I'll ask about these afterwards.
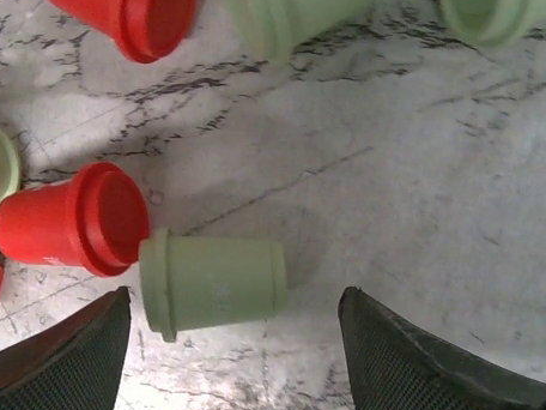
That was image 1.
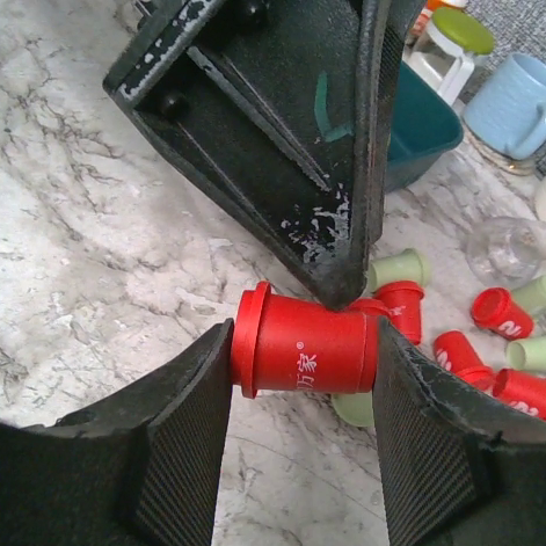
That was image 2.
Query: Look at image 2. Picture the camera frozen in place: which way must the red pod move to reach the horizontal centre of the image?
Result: left
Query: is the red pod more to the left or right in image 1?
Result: left
